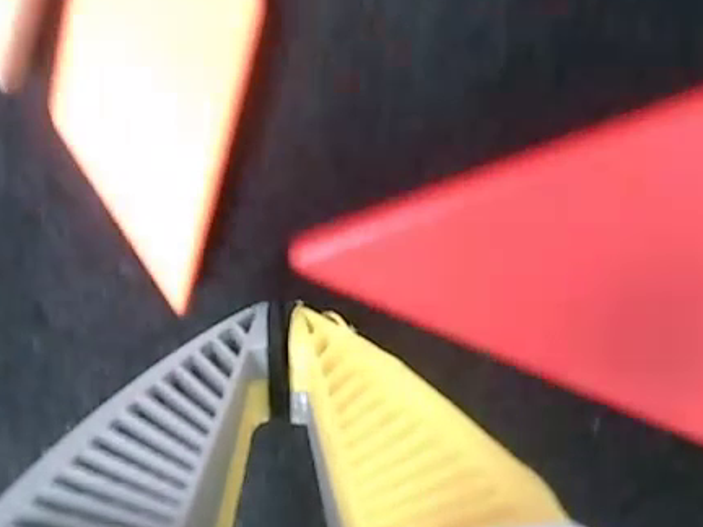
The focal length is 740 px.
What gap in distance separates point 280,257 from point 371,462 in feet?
0.137

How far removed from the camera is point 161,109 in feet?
0.348

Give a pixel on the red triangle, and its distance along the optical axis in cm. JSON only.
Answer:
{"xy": [593, 257], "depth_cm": 12.1}

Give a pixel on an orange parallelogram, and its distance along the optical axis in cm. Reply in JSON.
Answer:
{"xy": [153, 46], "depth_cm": 10.3}

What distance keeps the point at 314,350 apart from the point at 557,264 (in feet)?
0.136

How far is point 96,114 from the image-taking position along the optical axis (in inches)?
4.19

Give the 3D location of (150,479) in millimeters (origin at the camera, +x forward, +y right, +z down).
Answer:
(87, -23, 25)

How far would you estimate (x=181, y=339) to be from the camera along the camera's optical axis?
0.416ft

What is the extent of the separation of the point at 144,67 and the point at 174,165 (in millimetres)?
15

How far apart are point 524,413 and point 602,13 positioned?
0.225 ft

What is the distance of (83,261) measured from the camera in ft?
0.397

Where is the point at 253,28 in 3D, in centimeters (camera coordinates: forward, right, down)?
(10.3, -1.4, -3.3)

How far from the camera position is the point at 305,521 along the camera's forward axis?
14.1 cm

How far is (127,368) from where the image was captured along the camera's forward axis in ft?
0.421

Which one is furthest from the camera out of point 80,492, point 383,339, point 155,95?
point 383,339

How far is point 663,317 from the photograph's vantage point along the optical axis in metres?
0.125

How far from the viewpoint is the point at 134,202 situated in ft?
0.366

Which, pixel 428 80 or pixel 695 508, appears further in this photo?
pixel 695 508

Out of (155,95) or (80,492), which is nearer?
(80,492)
